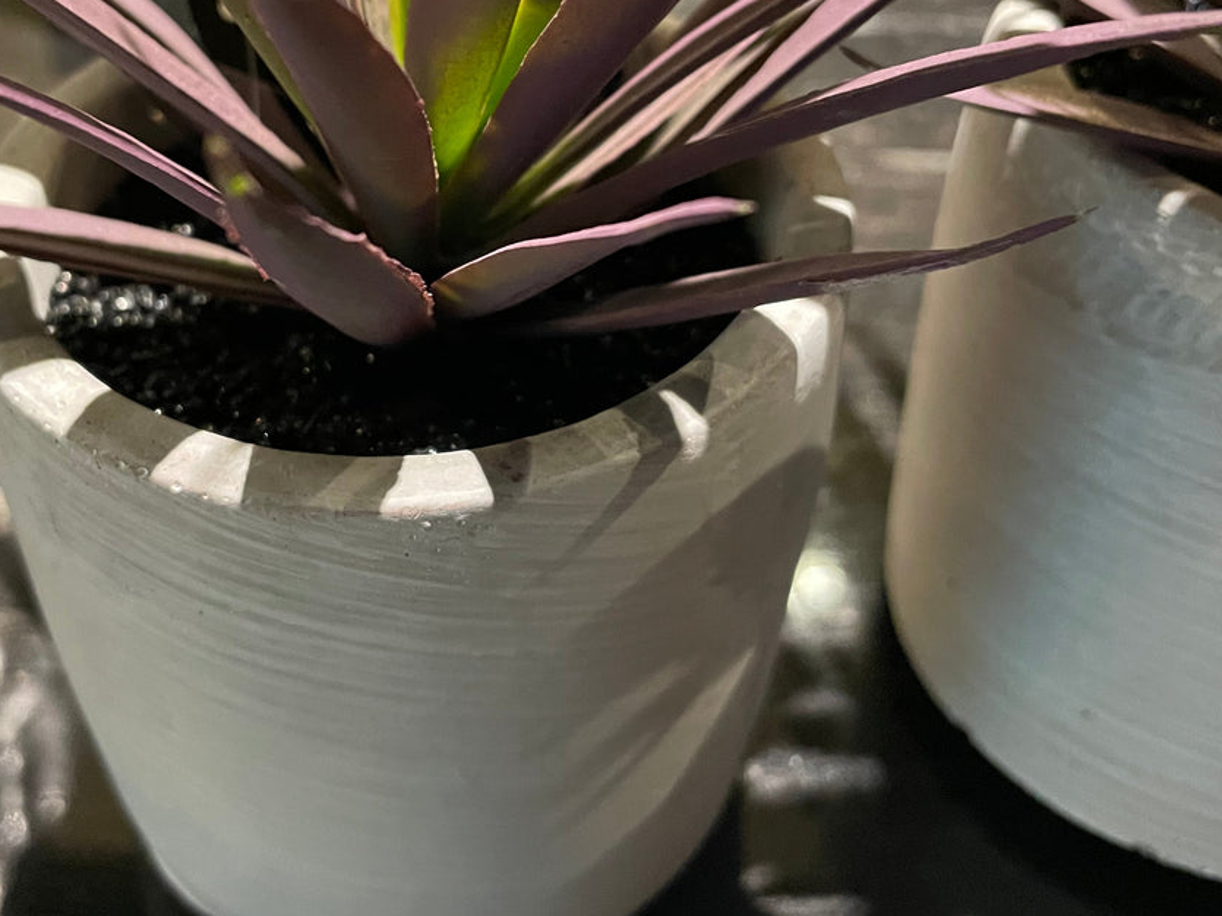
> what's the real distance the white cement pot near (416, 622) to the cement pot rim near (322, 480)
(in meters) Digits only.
0.024
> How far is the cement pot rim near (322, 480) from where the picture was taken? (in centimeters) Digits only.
27.6
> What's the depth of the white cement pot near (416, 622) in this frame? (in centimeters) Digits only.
28.3
